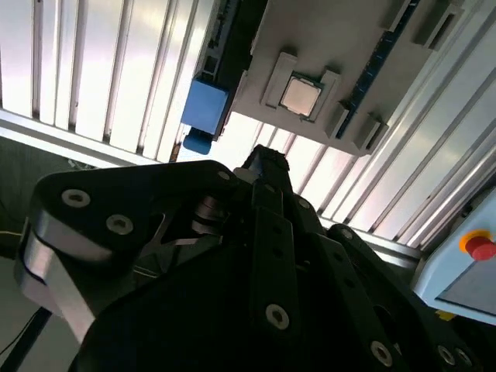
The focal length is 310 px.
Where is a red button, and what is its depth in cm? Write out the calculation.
Pixel: (479, 247)
Edge pixels: (480, 236), (480, 260)
Size in the image = 260 - 236 = 24 px
True size ≈ 2.8 cm
Distance from the camera = focal length × true size / size in the image = 310 × 2.8 / 24 = 36.2 cm
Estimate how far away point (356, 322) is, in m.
0.070
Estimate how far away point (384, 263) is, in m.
0.108
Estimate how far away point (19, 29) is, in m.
0.299
